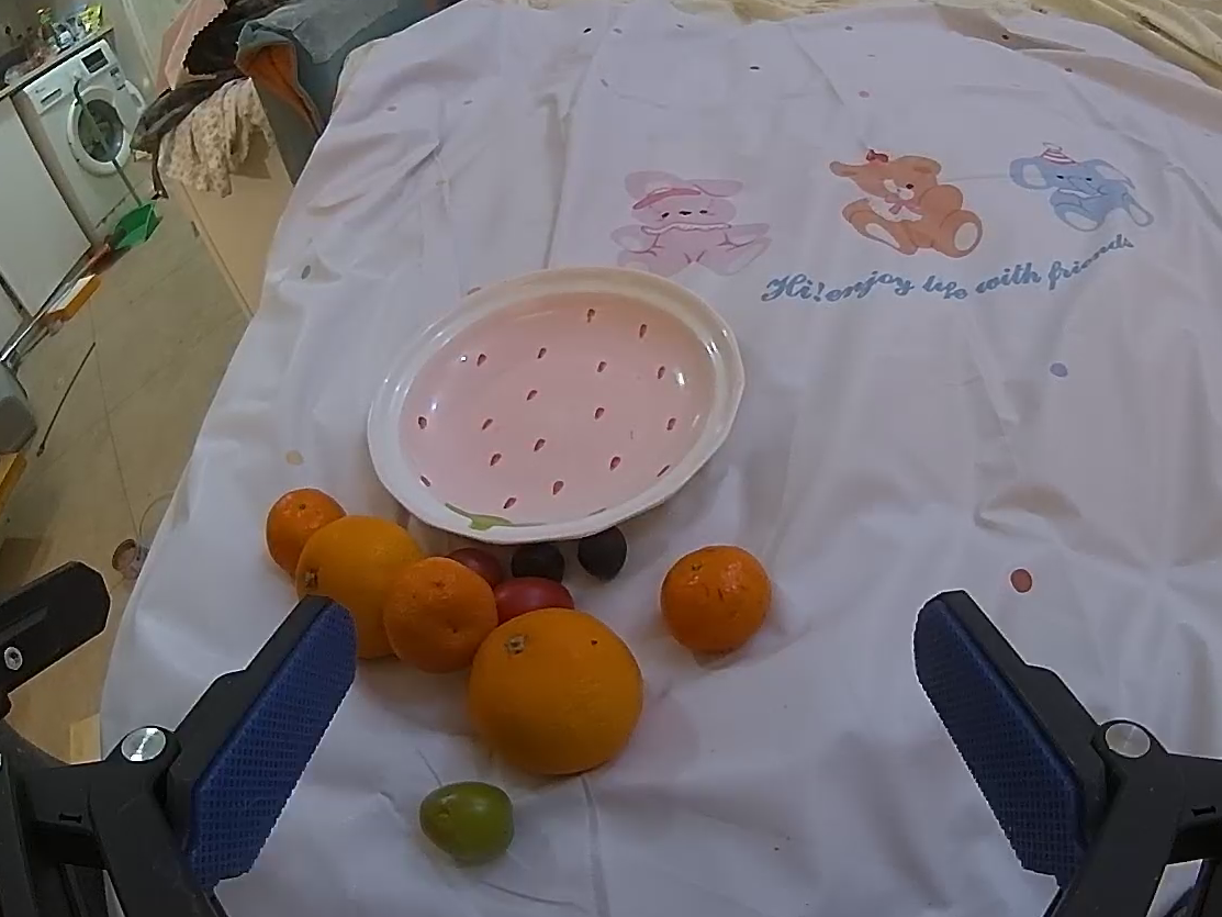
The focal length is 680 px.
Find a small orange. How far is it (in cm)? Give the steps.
Pixel: (716, 595)
Opposite edges: (660, 599), (771, 599)
Apparent size = 771 - 660 = 111 px
Physical size: about 4.3 cm
Distance from the camera = focal length * physical size / apparent size = 680 * 4.3 / 111 = 26.3 cm
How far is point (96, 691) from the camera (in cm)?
77.9
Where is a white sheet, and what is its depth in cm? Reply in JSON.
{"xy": [733, 893], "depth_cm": 17.4}
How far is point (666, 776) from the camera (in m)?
0.209
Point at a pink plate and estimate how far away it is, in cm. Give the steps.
Pixel: (569, 397)
Opposite edges: (375, 468), (734, 343)
Apparent size = sqrt((734 - 375)^2 + (468 - 343)^2) = 380 px
Physical size: about 19.9 cm
Distance from the camera = focal length * physical size / apparent size = 680 * 19.9 / 380 = 35.6 cm
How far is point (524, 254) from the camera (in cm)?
47.4
